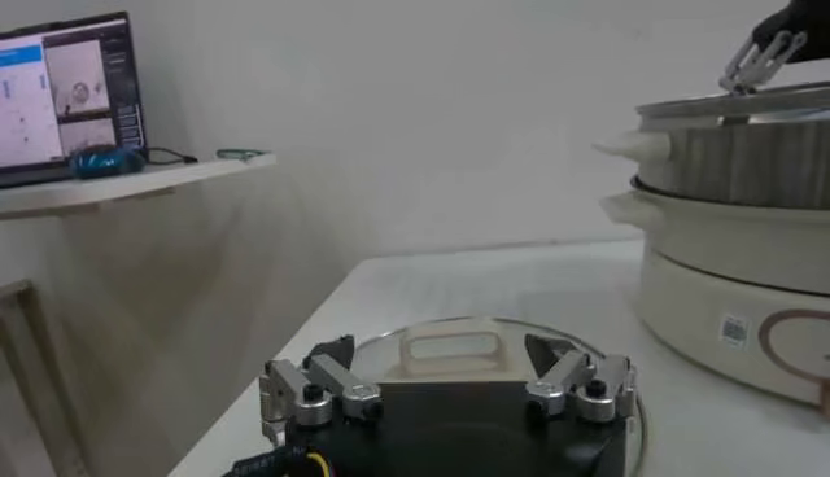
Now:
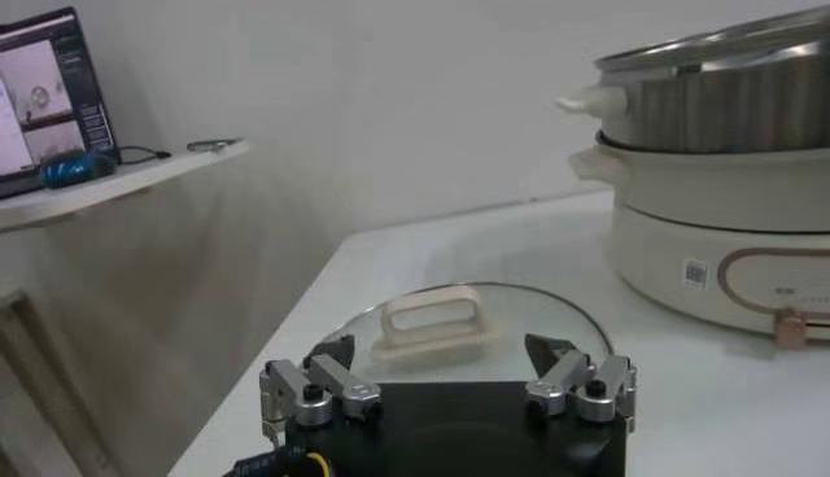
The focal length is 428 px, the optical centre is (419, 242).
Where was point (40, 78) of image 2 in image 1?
[84, 75]
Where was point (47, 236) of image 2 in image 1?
[63, 228]
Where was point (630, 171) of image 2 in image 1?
[669, 219]
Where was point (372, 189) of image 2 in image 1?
[392, 215]
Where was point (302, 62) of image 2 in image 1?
[338, 84]
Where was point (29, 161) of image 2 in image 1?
[59, 152]
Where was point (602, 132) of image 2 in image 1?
[638, 178]
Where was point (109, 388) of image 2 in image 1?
[98, 389]
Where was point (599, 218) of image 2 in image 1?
[627, 267]
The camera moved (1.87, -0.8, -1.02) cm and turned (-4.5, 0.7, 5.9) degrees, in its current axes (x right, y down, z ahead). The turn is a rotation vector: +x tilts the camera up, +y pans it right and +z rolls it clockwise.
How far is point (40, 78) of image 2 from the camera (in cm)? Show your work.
Same point in image 1: (84, 75)
Lens distortion: small
Corrected for the turn = (84, 75) rotated by (4.5, -0.7, -5.9) degrees = (47, 71)
Disparity in x = 47 − 40 = 7 px, too small to triangulate
Depth ≈ 69.8 cm
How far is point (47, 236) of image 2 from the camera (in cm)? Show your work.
Same point in image 1: (63, 228)
Lens distortion: small
Corrected for the turn = (63, 228) rotated by (4.5, -0.7, -5.9) degrees = (52, 231)
Disparity in x = 52 − 47 = 5 px, too small to triangulate
Depth ≈ 91.1 cm
